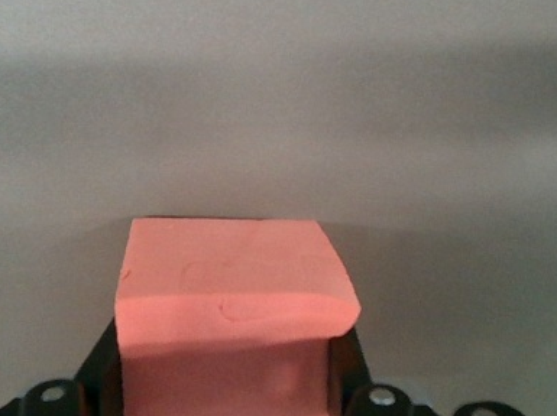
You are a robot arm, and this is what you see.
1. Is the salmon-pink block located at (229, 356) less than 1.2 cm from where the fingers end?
no
